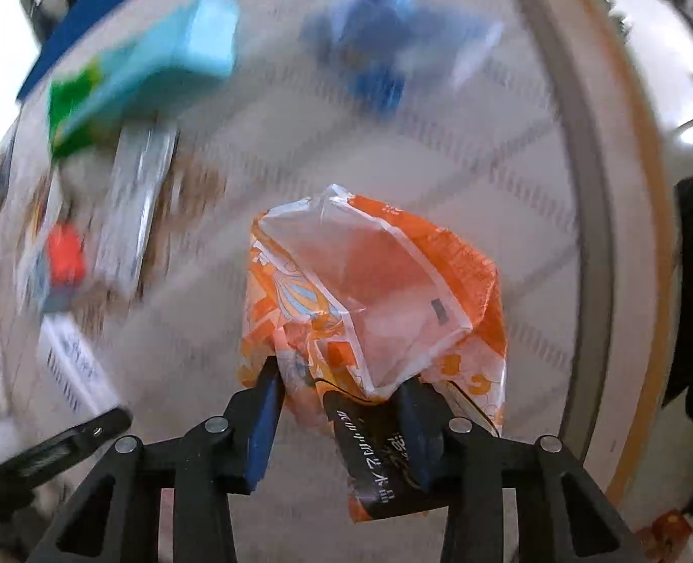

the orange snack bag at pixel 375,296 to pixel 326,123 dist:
3.3 inches
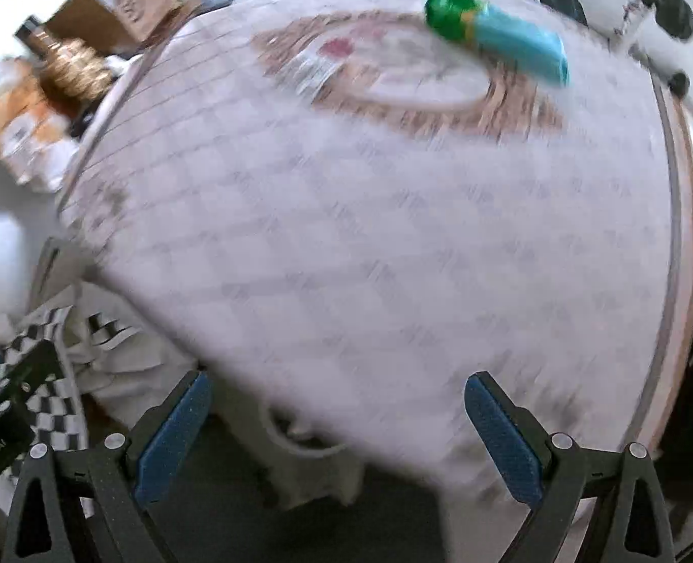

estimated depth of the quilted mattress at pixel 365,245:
9.9 inches
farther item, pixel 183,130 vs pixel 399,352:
pixel 183,130
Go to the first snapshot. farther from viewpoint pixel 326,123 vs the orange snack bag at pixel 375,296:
pixel 326,123
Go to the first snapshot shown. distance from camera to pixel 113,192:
6.5 inches
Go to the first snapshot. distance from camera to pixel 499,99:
4.3 inches
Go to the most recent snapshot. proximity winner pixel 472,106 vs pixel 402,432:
pixel 402,432
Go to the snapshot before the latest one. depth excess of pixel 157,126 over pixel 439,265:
2.4 inches
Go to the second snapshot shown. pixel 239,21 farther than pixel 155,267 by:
2.0 inches
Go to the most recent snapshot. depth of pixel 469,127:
10.1 inches
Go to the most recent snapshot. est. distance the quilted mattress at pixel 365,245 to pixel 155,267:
8.3 inches
